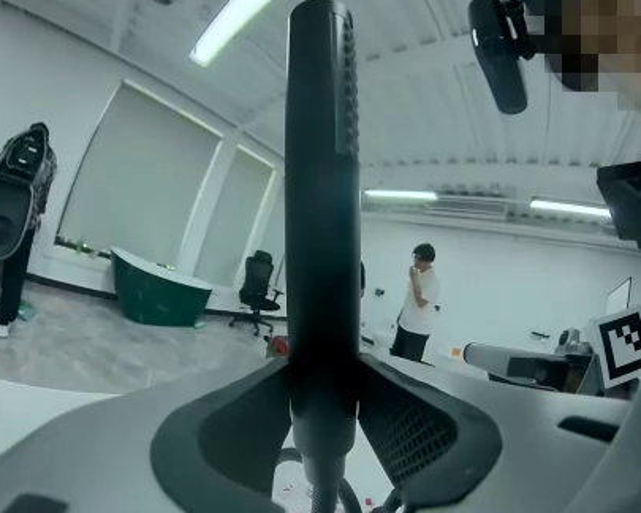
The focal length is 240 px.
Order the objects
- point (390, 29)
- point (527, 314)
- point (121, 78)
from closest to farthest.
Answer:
point (390, 29)
point (121, 78)
point (527, 314)

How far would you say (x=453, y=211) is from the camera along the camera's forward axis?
3.461 meters

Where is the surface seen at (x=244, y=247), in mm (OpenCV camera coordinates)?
(-1190, -128, 3640)

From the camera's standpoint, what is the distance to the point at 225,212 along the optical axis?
3284 millimetres

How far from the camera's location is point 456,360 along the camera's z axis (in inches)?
116.01

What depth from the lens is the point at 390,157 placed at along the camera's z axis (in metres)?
3.151

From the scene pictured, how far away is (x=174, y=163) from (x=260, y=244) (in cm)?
175.6

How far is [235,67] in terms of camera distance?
201.4cm

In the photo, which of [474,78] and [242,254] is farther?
[242,254]

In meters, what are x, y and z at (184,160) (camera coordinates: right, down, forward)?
(-1.799, -1.245, 2.736)

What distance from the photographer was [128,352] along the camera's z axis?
1582mm

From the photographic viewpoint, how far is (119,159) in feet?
7.061

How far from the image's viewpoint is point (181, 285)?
234.6 cm

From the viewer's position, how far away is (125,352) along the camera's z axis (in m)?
1.560

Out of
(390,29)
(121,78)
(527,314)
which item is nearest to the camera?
(390,29)

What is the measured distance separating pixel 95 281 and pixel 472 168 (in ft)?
15.404

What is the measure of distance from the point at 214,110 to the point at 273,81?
0.936 meters

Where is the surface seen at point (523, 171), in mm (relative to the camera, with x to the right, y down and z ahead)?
(2353, -933, 2186)

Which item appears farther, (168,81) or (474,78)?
(168,81)

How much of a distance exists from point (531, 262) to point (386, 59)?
3595 millimetres

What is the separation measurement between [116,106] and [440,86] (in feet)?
11.342

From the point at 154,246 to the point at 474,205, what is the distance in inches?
178.56
